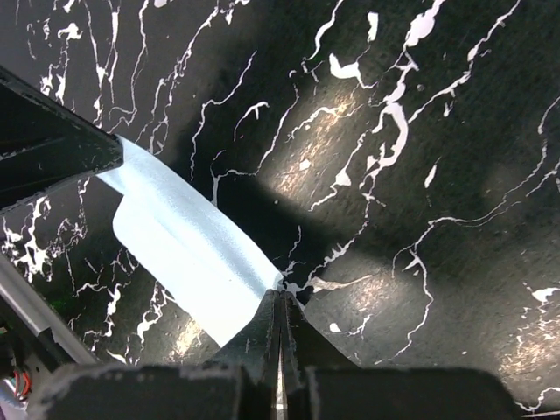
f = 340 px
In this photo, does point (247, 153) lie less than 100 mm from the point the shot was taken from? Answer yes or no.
no
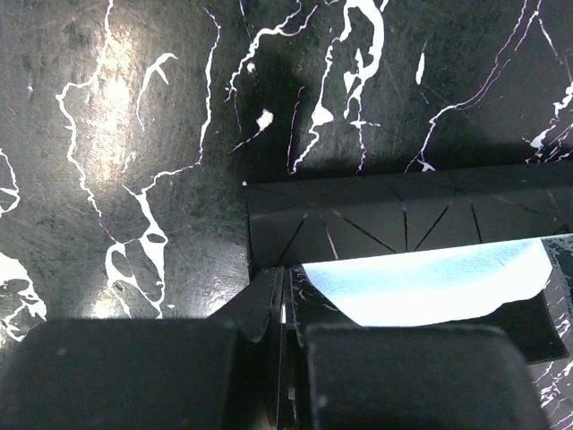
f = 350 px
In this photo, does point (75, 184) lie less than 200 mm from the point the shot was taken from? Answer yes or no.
yes
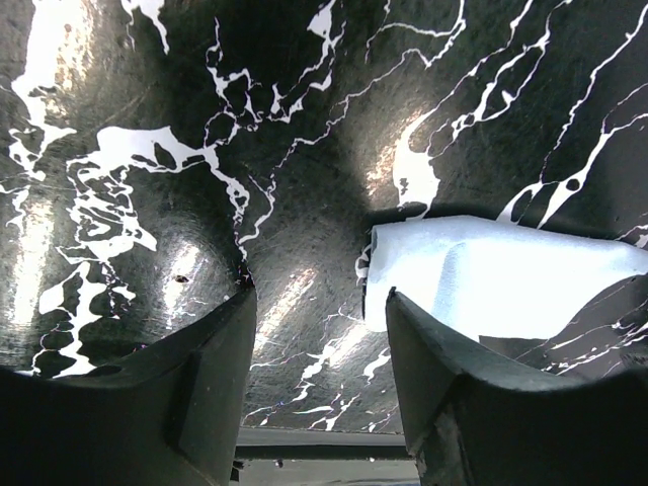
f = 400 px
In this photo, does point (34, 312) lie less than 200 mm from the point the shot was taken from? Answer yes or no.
yes
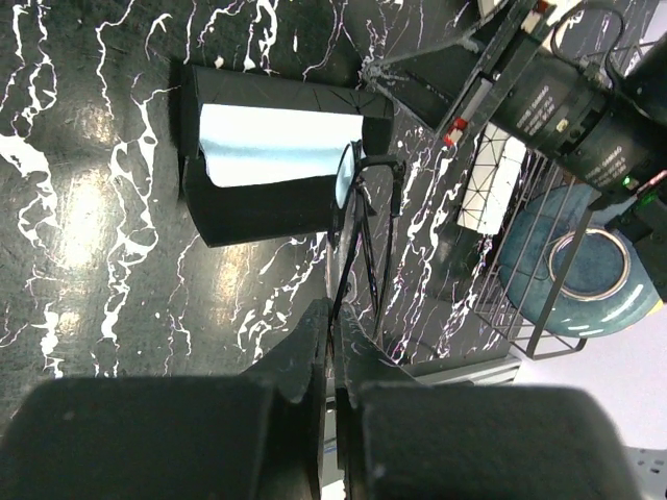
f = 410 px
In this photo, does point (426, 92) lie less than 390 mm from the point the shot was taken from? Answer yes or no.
yes
